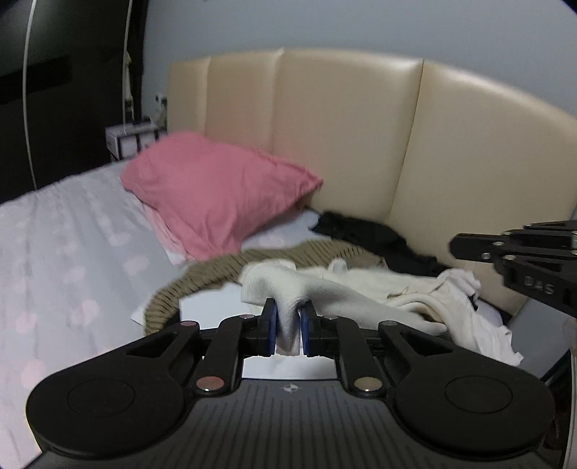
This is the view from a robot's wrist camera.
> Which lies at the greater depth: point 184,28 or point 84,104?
point 84,104
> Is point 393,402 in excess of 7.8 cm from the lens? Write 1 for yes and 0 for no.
0
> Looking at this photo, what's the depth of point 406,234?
67.5 cm
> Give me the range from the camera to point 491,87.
39.9 cm
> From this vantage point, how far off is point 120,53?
137.2 cm
